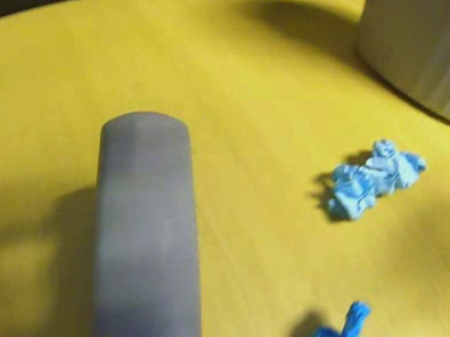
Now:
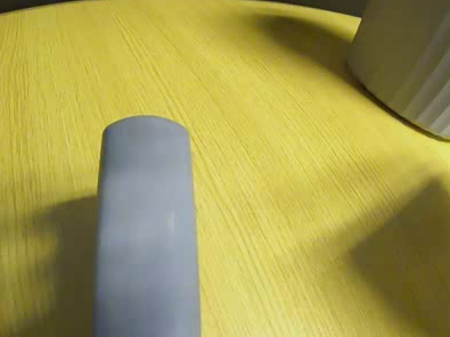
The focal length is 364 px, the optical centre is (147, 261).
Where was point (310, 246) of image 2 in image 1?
moved
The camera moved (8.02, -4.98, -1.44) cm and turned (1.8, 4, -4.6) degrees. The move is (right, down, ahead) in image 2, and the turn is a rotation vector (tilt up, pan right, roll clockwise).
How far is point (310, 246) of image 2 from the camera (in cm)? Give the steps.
Same point in image 1: it moved, so can't triangulate
Estimated depth ≈ 19.7 cm
